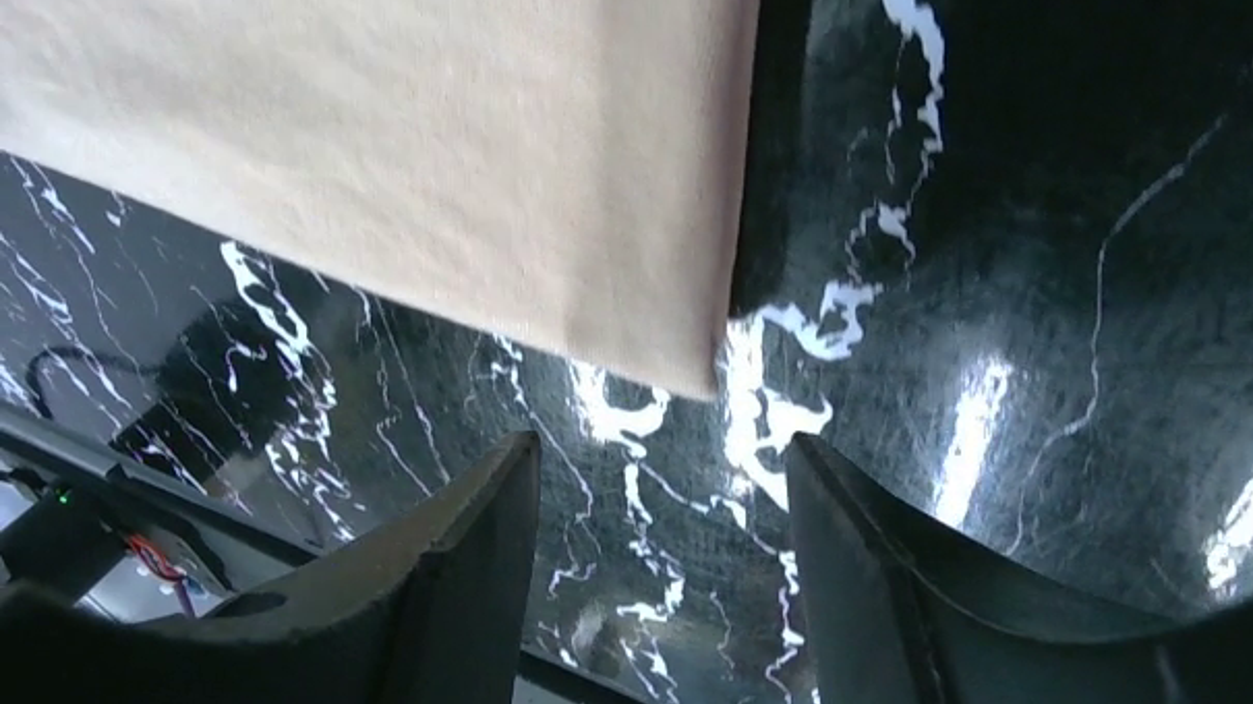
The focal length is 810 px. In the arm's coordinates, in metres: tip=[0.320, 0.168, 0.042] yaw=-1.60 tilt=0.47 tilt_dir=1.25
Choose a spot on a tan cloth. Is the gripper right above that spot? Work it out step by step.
Tan cloth: pixel (435, 67)
Where the gripper would land: (692, 397)
Gap right in the picture ≈ -0.051 m
Gap up in the picture ≈ 0.056 m
Picture right, in the arm's axes = (cos(yaw), sin(yaw)) = (cos(-1.60), sin(-1.60)) = (-0.029, -1.000)
Picture up, in the arm's axes = (-sin(yaw), cos(yaw)) = (1.000, -0.029)
Move = gap right × picture right + gap up × picture up = -0.051 × (-0.029, -1.000) + 0.056 × (1.000, -0.029) = (0.057, 0.049) m
New position = tip + move = (0.320, 0.168) + (0.057, 0.049) = (0.377, 0.217) m
Length of the move = √(0.057² + 0.049²) = 0.075 m
Lined up (within 0.02 m)? 0.075 ≥ 0.02, so no
